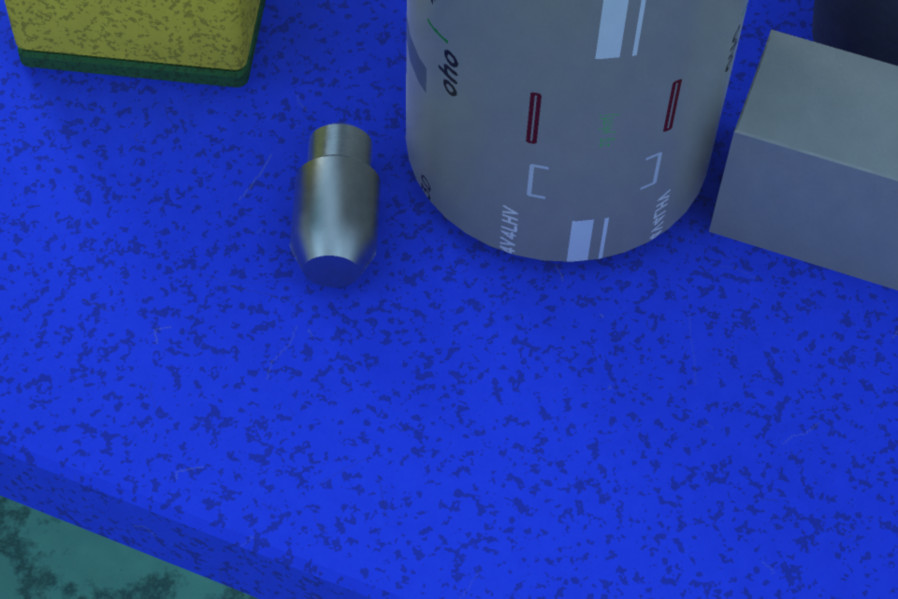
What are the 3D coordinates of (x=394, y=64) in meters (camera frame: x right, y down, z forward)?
(-0.014, -0.061, 0.473)

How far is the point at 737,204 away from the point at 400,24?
0.107 meters

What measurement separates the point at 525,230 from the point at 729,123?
73mm

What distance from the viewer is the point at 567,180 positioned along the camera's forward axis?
406 millimetres

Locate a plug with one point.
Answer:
(336,207)

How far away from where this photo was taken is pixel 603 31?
1.194ft

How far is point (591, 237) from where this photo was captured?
0.426 m

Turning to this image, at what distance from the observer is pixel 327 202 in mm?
423

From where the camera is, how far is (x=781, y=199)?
42.6 centimetres

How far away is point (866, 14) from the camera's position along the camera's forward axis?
0.443 meters

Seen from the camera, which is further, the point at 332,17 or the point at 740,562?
the point at 332,17

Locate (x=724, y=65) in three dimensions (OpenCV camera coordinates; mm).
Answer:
(61, -52, 400)

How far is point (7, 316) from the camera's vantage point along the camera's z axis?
0.428 meters

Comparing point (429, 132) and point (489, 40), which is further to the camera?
point (429, 132)

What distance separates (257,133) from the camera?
0.460 meters

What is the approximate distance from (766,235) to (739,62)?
0.060 metres

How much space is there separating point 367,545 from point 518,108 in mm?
101

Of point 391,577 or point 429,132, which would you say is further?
point 429,132
